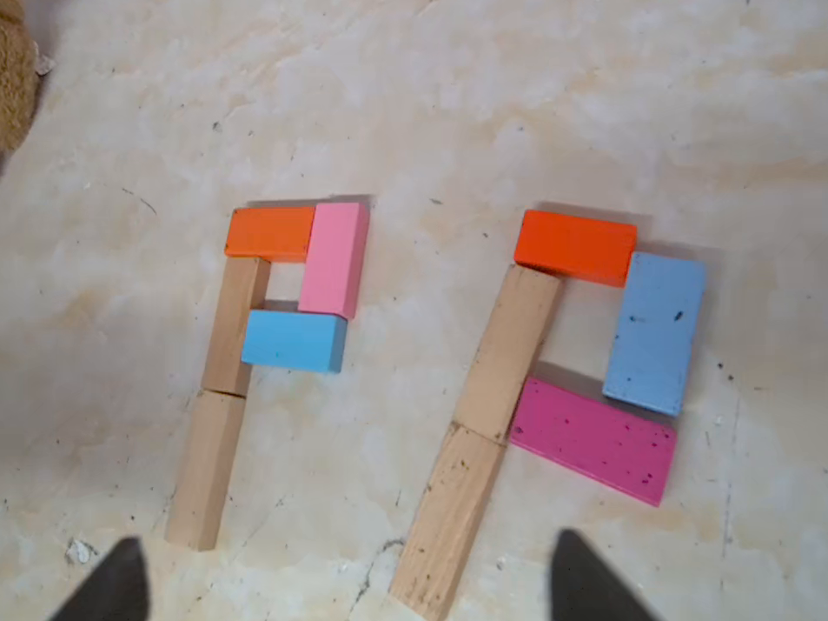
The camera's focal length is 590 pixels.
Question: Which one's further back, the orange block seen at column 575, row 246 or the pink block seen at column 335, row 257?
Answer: pink block

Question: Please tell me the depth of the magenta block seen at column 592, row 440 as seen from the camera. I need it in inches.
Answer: 9.5

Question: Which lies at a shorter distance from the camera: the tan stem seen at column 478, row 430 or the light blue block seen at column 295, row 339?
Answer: tan stem

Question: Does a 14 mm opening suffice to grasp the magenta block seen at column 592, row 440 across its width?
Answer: no

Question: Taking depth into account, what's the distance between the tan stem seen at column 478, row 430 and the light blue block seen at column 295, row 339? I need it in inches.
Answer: 4.2

